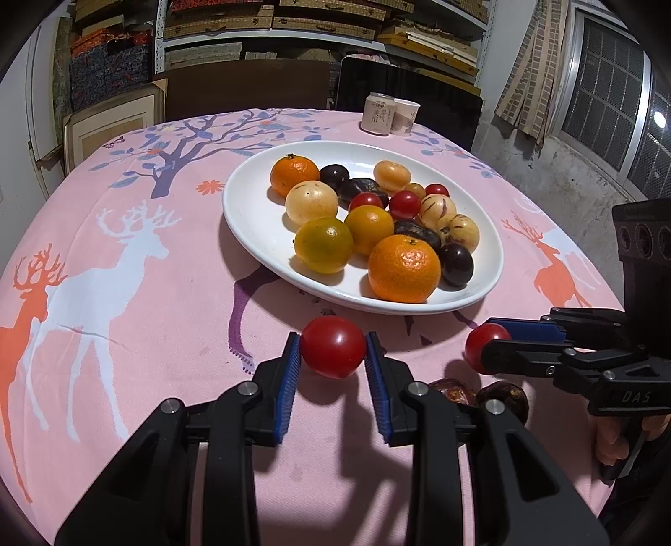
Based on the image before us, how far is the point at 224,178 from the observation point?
0.266m

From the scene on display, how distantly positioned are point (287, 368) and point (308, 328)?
1.06 inches

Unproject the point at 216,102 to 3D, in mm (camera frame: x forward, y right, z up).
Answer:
(959, -566, 851)

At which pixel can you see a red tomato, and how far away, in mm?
[331,355], 106 mm

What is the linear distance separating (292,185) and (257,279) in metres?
0.094

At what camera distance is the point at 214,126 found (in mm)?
418

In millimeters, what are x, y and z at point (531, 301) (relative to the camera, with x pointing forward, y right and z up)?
(205, 204, -25)

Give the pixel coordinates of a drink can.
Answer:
(378, 114)

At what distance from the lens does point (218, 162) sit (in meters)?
0.294

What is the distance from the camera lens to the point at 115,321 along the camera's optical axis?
4.99 inches

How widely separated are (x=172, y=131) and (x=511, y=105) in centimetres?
171.7

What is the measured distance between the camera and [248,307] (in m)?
0.159

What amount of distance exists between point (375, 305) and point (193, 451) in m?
0.106

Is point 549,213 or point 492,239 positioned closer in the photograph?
point 492,239

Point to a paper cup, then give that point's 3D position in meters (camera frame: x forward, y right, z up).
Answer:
(405,118), at (0.482, 0.164, 0.354)

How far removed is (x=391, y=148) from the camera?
17.09 inches

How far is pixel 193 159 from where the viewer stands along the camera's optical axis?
0.977ft

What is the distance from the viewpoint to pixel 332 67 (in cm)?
101.2

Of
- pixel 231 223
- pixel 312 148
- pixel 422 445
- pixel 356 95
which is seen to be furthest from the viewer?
pixel 356 95

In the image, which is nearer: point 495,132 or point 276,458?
point 276,458
